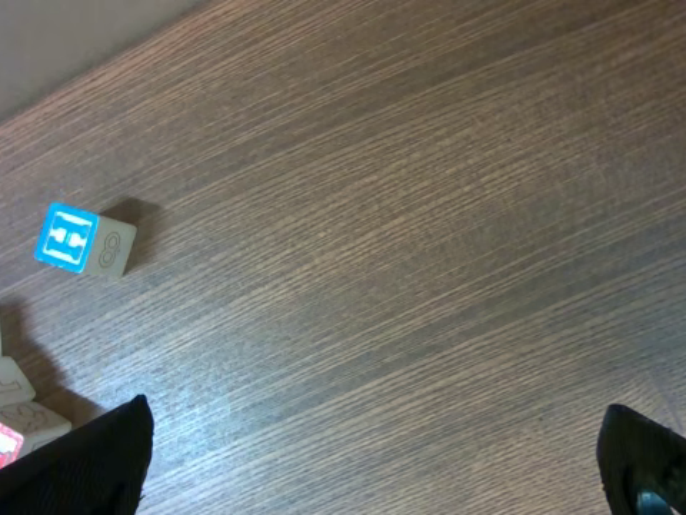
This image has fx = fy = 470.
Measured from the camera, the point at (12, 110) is 29.3 cm away.
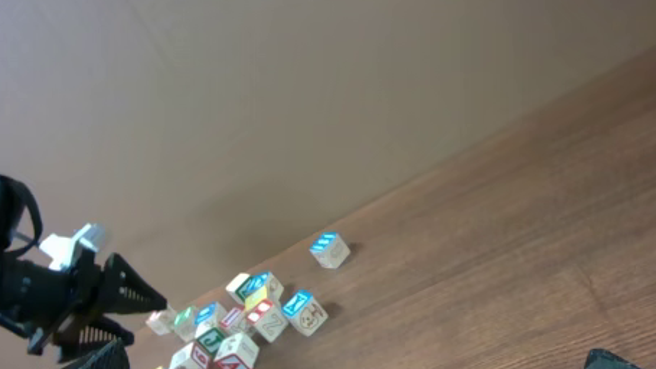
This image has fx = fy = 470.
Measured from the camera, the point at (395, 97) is 58.7 cm away.
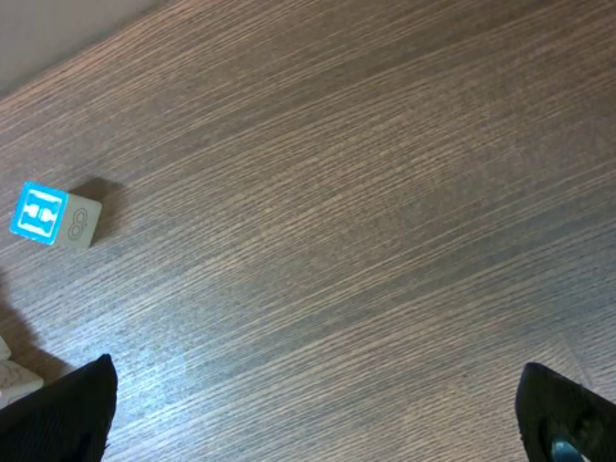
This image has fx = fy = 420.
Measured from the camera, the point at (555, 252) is 21.3 cm away.
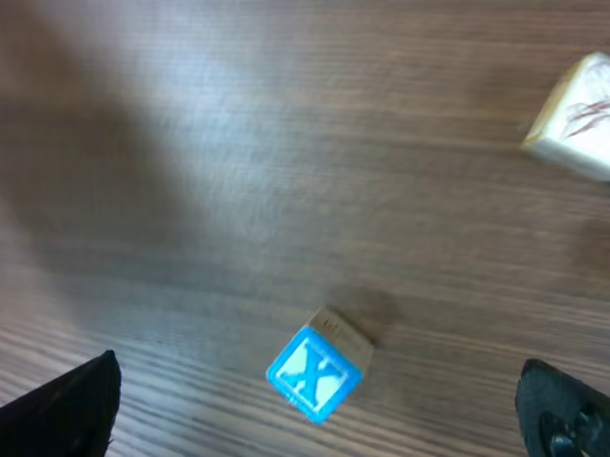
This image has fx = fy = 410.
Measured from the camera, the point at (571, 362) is 16.0 cm away.
